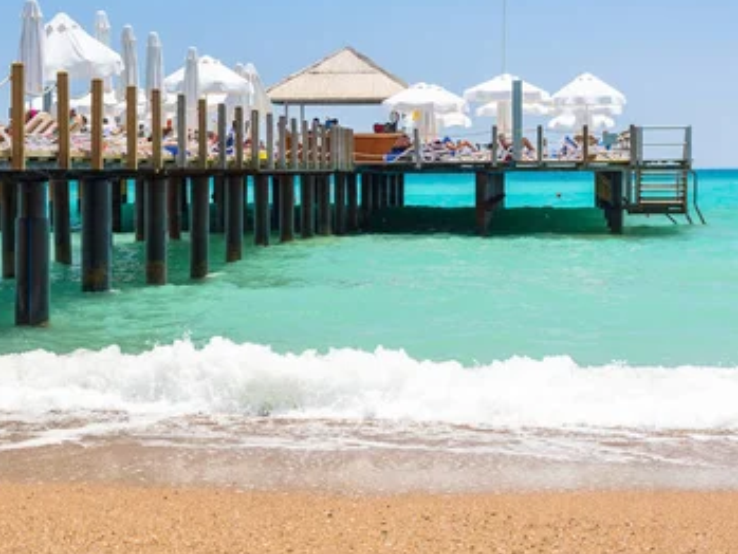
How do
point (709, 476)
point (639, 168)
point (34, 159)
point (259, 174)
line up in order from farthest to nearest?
1. point (639, 168)
2. point (259, 174)
3. point (34, 159)
4. point (709, 476)

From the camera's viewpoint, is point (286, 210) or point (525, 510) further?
point (286, 210)

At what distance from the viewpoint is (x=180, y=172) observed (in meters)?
22.1

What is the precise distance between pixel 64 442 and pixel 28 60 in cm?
1378

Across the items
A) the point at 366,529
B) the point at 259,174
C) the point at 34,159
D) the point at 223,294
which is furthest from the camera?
the point at 259,174

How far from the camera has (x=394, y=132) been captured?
1549 inches

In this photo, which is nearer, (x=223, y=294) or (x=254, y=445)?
(x=254, y=445)

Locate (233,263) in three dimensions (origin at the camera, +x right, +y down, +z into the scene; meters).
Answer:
(-2.45, -0.25, 27.55)

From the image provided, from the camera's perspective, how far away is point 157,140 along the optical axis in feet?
67.0

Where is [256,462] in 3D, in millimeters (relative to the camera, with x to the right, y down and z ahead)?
(-685, 1132, 9292)

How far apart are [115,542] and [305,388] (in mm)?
5104

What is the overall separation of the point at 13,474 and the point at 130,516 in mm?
1600

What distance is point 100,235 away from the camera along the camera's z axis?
20.7 m

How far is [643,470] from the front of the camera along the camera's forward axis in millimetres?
9302

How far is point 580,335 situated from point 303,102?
25667 millimetres

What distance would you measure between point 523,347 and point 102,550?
36.7 feet

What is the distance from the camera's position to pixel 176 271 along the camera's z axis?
26774mm

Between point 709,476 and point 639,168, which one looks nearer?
point 709,476

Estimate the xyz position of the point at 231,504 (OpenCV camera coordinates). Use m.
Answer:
(-0.71, 1.17, 7.83)

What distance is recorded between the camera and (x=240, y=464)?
922 centimetres

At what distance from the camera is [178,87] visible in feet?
112

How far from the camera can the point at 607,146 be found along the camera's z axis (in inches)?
1421

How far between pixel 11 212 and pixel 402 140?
11803mm
